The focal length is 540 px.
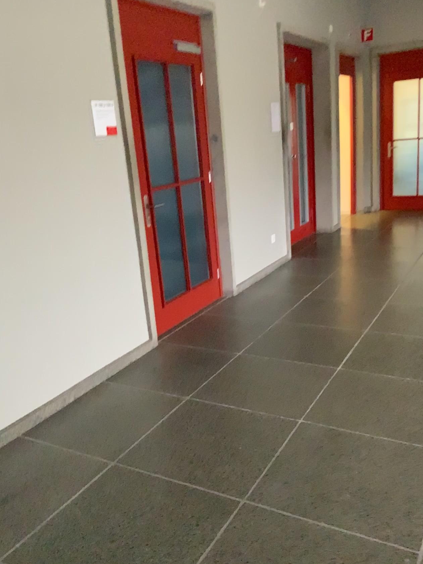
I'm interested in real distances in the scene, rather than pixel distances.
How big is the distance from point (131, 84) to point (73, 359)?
1.85m

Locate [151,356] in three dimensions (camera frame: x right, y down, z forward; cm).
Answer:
(-41, 51, 369)

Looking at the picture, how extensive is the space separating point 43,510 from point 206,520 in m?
0.69

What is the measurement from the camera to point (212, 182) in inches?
184

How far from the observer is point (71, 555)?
196cm

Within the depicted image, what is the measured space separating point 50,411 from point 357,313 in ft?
7.88

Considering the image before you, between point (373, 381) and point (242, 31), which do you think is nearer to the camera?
point (373, 381)

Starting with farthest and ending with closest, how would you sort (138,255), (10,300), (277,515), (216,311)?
(216,311), (138,255), (10,300), (277,515)

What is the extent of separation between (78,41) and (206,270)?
7.23 ft

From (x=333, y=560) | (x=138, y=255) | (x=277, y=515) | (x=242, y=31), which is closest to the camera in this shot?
(x=333, y=560)

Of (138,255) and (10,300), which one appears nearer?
(10,300)

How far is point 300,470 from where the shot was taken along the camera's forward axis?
7.72 feet

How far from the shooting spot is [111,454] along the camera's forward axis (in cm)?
257

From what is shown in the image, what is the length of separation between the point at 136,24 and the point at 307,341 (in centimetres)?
248

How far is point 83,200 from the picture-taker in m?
3.23

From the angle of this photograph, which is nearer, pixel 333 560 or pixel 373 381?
pixel 333 560

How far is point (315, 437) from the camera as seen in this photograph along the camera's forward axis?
2595 millimetres

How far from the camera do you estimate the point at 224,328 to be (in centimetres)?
409

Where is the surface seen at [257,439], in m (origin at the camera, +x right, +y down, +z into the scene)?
(0.22, 0.77, 2.61)

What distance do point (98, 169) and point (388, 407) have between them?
218 cm

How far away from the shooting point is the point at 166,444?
263 cm

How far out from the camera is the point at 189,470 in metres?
2.41

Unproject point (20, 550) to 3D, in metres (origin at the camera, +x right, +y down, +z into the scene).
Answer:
(-0.72, 1.01, 2.01)
